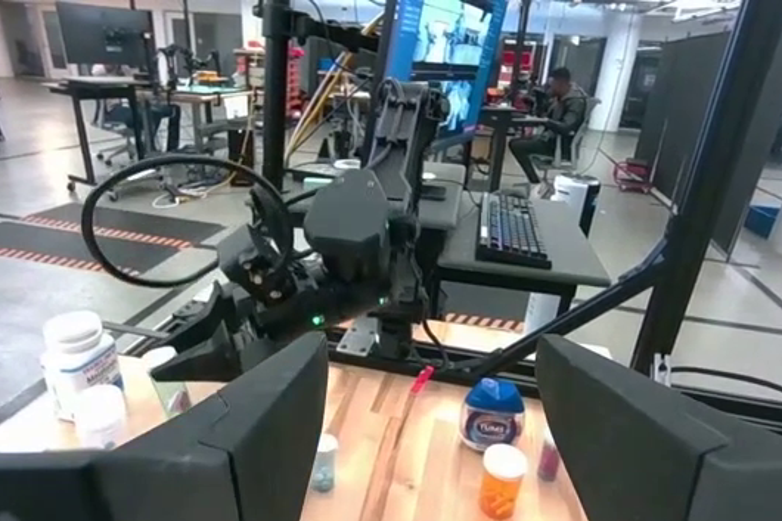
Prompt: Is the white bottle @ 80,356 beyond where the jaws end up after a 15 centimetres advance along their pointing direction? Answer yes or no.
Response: yes

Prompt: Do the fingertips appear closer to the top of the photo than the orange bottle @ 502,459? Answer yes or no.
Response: yes

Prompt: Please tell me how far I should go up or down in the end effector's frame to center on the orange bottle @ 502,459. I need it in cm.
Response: down by 30.2 centimetres

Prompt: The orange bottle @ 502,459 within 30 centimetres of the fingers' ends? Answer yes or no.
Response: no

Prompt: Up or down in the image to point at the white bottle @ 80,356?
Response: down

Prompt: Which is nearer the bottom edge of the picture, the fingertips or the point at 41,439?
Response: the point at 41,439

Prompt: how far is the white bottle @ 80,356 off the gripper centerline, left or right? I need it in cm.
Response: left by 26.0 centimetres

